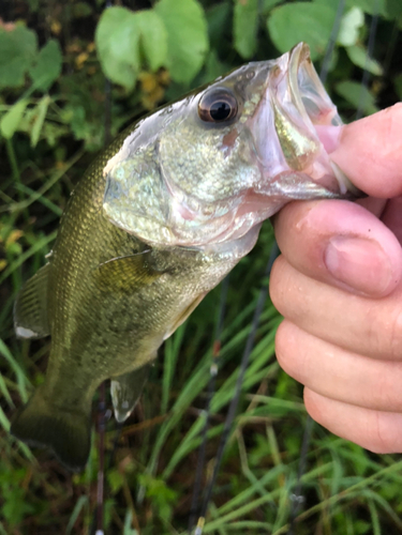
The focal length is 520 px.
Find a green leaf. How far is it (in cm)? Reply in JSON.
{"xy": [119, 45], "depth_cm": 31.2}
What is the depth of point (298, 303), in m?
0.232
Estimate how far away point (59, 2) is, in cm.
46.1
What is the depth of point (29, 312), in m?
0.314
